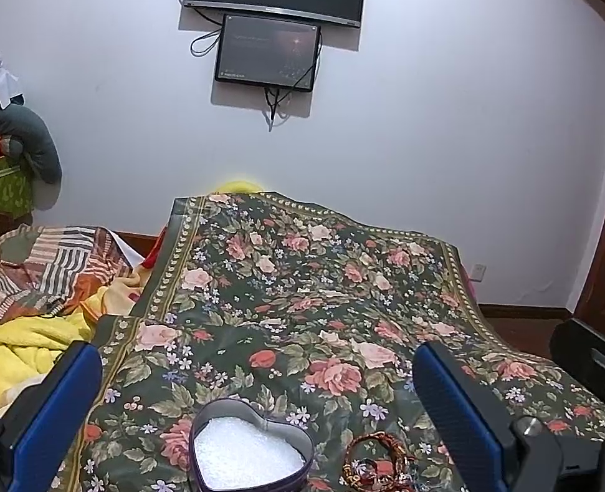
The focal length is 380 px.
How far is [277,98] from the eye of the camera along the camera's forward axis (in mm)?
1529

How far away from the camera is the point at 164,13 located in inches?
52.89

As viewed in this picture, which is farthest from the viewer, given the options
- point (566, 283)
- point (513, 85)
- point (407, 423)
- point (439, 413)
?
point (566, 283)

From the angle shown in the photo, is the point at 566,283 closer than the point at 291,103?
No

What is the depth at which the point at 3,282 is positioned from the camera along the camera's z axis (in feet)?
2.258

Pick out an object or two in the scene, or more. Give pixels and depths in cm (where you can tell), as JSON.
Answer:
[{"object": "purple heart-shaped tin", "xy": [252, 456], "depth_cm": 27.2}, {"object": "yellow blanket", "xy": [7, 353], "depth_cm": 36.4}, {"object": "floral cloth", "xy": [288, 310]}]

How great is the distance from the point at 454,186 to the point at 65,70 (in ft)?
6.262

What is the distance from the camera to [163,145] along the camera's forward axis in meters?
1.540

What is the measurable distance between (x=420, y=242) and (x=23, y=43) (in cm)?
188.9

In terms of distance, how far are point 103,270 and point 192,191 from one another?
74.3 centimetres

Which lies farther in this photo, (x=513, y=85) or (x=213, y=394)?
(x=513, y=85)

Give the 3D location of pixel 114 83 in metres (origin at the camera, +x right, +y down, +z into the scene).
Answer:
(-0.804, -0.714, 1.414)

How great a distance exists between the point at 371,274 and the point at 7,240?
105.5cm

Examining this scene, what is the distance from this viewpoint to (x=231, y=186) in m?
1.612

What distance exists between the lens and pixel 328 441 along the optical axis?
321 mm

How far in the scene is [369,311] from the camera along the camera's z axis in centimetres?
62.1

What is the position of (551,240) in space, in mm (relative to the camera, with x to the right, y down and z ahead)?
(1486, -24, 1921)

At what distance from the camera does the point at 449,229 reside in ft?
5.973
